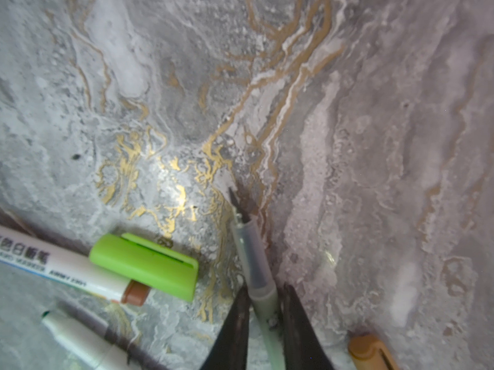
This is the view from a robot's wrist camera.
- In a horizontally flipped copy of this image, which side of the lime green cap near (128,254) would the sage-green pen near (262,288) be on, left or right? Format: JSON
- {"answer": "left"}
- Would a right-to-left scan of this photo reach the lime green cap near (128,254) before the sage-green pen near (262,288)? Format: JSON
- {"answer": "no"}
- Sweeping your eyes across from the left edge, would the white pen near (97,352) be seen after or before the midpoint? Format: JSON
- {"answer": "before"}
